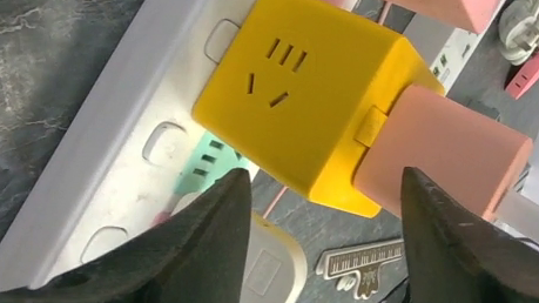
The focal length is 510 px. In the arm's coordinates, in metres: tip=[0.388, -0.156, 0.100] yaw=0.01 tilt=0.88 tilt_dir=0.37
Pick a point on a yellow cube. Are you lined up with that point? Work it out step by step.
Yellow cube: at (316, 71)
Going straight down, the gripper lands at: (288, 153)
Error right in the picture: about 0.021 m
Error up in the picture: about 0.018 m
Picture right, in the arm's axes = (cos(yaw), sin(yaw)) = (cos(0.01), sin(0.01)) = (1.000, 0.010)
Picture up, in the arm's axes = (-sin(yaw), cos(yaw)) = (-0.010, 1.000)
Move = error right * picture right + error up * picture up = 0.021 * (1.000, 0.010) + 0.018 * (-0.010, 1.000) = (0.021, 0.018) m
Target = tip + move = (0.388, -0.156) + (0.021, 0.018) = (0.409, -0.138) m
Length of the move = sqrt(0.021^2 + 0.018^2) = 0.028 m
Lined up (within 0.02 m)? 0.028 >= 0.02, so no
